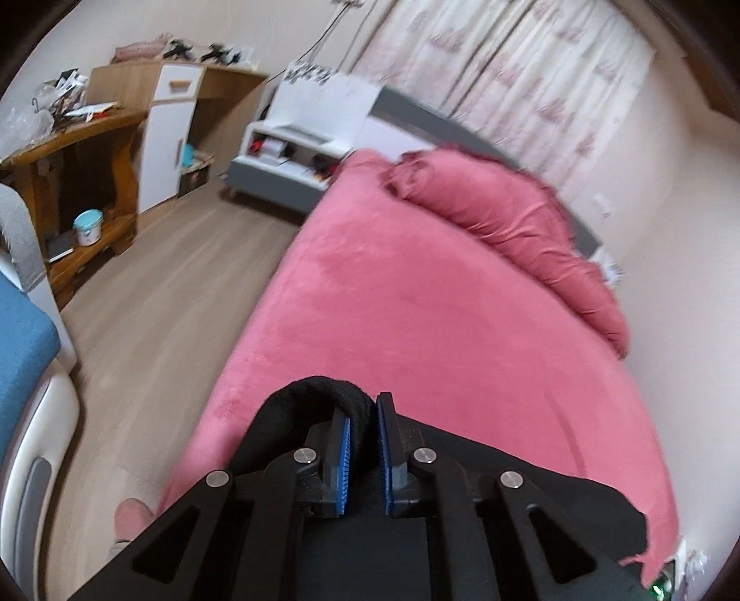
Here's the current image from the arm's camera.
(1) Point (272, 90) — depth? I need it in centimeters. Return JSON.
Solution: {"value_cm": 118.3}
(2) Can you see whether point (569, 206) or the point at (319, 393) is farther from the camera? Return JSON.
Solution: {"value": "point (569, 206)"}
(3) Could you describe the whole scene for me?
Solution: A black two-jawed gripper with blue pads is holding or touching a dark piece of fabric on a bed with pink bedding. Wooden furniture with assorted items on it stands along the left side of the room, and a pale nightstand is next to the bed. Light patterned curtains hang behind the headboard.
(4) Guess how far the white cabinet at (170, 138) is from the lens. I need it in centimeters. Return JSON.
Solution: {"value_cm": 74.6}
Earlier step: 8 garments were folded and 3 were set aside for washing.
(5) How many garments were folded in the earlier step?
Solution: 8 garments
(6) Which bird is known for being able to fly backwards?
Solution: The hummingbird
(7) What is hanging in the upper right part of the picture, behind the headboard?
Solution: Patterned curtains
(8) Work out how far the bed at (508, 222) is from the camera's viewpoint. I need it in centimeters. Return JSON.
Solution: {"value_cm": 87.7}
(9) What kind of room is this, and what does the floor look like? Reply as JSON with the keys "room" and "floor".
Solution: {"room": "bedroom", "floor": "light brown, wood-look"}
